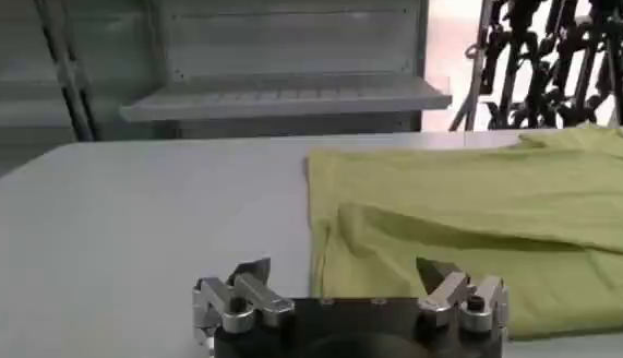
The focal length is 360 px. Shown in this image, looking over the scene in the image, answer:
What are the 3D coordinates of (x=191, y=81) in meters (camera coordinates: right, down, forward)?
(-0.421, -0.344, 1.279)

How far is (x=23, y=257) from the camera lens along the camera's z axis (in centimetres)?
28.7

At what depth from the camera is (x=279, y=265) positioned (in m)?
0.265

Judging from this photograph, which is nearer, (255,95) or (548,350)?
(548,350)

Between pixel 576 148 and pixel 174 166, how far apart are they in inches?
19.53

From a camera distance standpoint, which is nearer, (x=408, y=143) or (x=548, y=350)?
(x=548, y=350)

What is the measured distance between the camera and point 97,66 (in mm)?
917

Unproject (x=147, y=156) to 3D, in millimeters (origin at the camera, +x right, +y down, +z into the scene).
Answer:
(-212, -29, 475)

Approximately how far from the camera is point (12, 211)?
0.355 metres

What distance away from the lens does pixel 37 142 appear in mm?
1361

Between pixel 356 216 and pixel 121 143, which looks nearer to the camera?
pixel 356 216

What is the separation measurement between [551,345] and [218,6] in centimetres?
129.4

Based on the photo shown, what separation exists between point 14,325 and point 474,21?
56.61 inches

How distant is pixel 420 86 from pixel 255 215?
900 mm

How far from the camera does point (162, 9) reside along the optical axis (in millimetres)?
1213

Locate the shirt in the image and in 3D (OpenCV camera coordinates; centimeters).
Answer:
(498,217), at (16.3, 3.4, 30.8)

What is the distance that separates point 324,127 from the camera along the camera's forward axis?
1.346 m

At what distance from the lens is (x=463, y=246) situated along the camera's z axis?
275 millimetres
